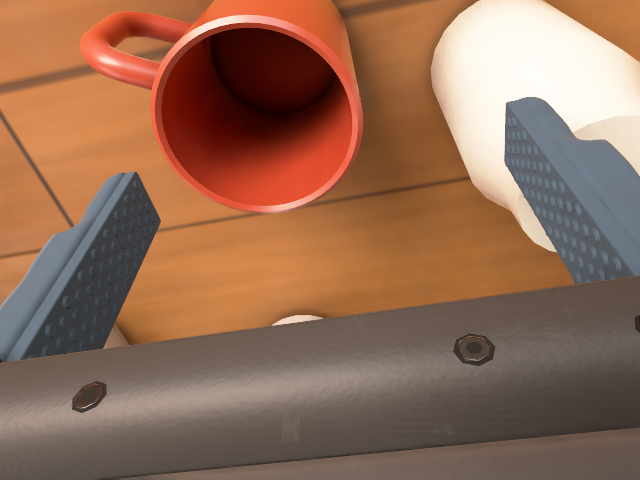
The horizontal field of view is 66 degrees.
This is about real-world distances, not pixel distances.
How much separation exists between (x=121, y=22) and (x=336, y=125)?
103mm

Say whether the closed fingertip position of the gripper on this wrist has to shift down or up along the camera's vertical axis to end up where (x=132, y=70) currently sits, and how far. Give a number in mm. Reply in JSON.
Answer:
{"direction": "up", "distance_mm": 41}

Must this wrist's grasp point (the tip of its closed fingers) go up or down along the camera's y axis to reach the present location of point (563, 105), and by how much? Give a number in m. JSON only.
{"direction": "up", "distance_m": 0.021}

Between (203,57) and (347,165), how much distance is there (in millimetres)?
103

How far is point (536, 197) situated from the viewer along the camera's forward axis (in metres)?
0.121

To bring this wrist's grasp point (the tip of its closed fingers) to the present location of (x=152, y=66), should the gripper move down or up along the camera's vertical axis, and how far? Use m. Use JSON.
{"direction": "up", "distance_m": 0.043}

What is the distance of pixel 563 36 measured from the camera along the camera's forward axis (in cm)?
17.9

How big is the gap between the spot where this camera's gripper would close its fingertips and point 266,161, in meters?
0.091

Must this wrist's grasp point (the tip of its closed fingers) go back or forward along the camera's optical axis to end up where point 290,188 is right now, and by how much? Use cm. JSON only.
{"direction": "forward", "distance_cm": 6.5}

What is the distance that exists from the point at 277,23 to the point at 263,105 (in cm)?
11.3

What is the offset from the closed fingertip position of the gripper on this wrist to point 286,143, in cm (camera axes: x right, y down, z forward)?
(-1.7, -2.6, 9.9)

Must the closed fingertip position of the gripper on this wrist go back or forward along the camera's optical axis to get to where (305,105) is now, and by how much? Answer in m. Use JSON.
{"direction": "forward", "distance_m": 0.123}

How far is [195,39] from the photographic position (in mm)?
166

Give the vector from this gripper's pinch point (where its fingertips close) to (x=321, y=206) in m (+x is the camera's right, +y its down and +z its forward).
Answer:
(0.001, 0.001, 0.172)

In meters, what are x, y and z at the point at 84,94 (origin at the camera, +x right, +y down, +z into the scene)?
(-0.133, -0.082, 0.278)

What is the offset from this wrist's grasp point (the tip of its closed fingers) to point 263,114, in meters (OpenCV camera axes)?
(-0.031, -0.048, 0.124)

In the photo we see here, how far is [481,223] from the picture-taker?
33.1cm

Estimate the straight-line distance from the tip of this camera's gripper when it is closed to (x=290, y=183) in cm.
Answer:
7.0

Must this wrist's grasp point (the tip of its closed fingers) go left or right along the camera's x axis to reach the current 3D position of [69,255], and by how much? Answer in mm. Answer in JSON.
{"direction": "left", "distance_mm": 60}

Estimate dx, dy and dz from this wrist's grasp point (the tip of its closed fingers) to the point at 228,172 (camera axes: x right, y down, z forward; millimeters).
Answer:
(-41, -8, 70)
